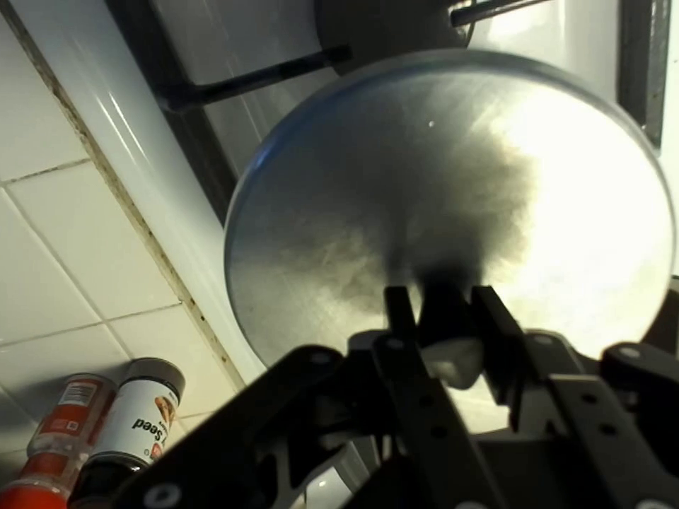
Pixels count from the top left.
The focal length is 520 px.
Input: Which is nearer in depth, the point at [537, 47] or the point at [291, 235]?
Output: point at [291, 235]
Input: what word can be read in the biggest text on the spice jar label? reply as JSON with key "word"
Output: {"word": "Seed"}
Input: Measure how far the lid @ [331, 213] and the point at [146, 473] are from each other. Give it in m. Digits only.
Output: 0.089
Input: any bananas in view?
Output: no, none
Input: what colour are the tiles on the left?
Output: white
Input: Is it the case that the point at [146, 473] lies farther from the camera than the point at [339, 197]? Yes or no?
Output: no
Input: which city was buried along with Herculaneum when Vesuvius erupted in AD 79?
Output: Pompeii was buried in that eruption.
